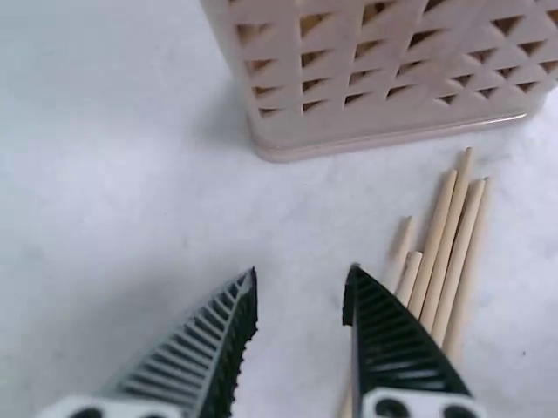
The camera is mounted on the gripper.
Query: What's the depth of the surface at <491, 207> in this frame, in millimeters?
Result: 194 mm, roughly.
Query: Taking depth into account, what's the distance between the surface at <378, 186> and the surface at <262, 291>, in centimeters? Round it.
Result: My estimate is 8 cm.
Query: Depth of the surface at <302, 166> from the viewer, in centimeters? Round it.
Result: Depth: 20 cm.
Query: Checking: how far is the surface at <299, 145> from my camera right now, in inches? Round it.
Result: Depth: 8 in.
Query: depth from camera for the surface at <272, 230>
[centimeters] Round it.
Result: 19 cm from the camera.
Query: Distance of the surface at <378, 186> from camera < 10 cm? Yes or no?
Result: No.
